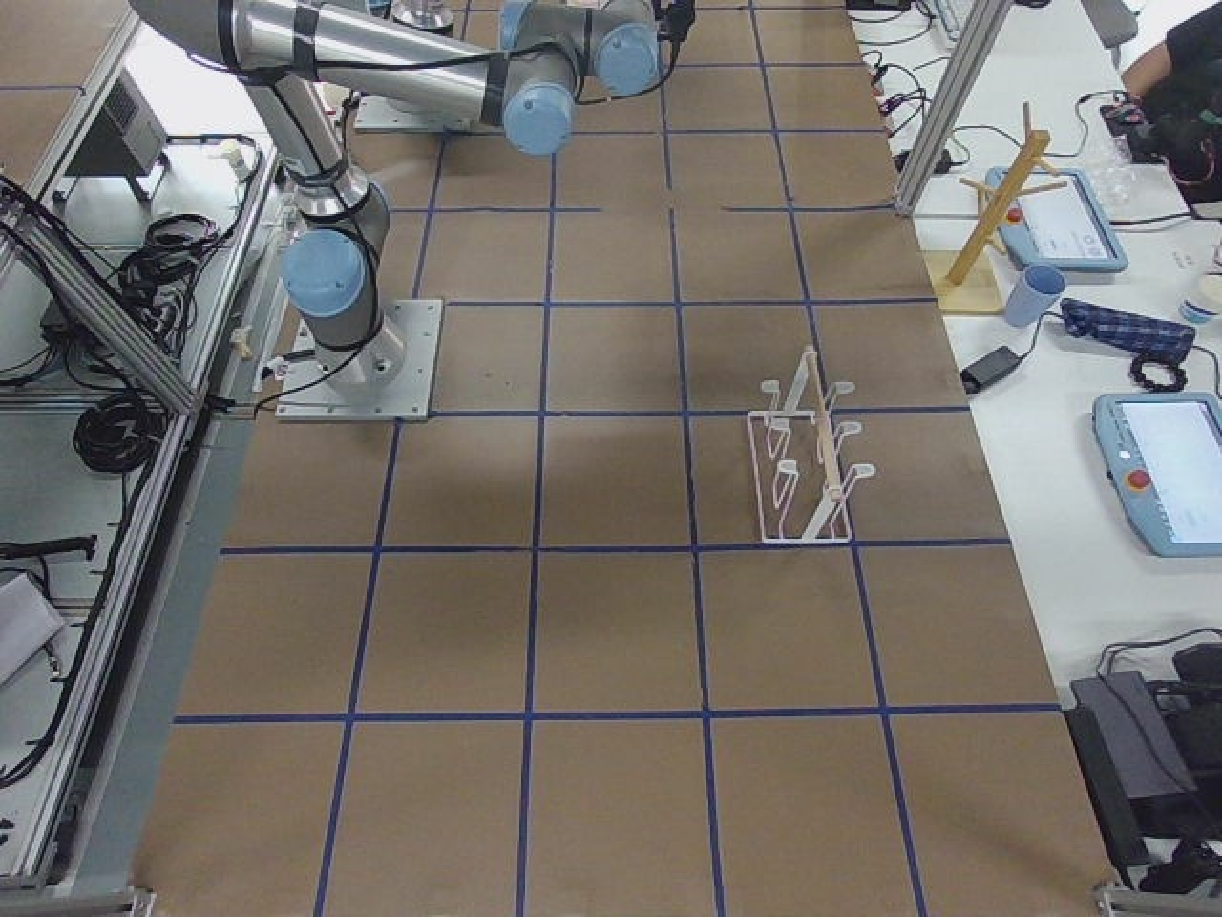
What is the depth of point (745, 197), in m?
1.44
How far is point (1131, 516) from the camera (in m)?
1.14
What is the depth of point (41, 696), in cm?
159.3
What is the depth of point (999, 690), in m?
0.95
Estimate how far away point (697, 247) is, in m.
1.36
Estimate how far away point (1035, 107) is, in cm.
168.5
